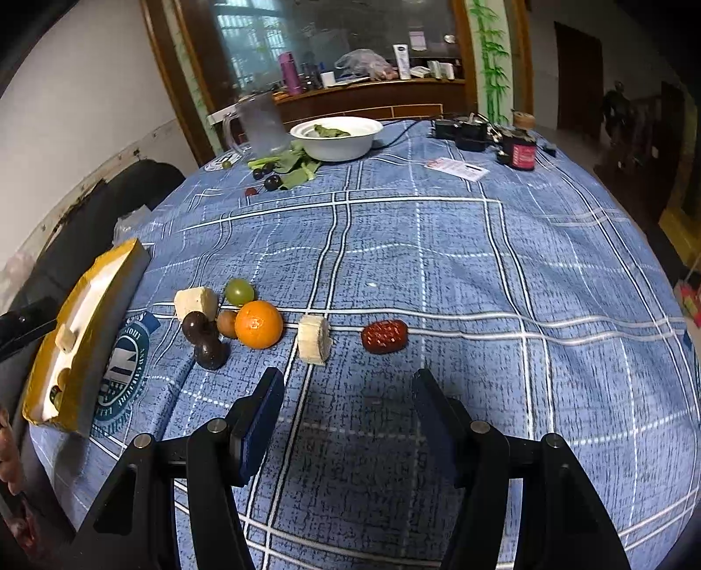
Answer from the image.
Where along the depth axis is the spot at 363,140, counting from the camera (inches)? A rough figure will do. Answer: It's about 14 inches away.
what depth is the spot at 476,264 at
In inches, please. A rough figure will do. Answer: Estimated at 8 inches.
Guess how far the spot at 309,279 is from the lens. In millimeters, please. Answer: Its depth is about 228 millimeters.
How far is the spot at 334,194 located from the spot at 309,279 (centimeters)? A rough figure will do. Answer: Close to 14 centimeters.
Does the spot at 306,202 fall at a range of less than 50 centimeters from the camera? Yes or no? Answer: Yes
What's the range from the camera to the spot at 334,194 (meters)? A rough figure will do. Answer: 0.31 meters.
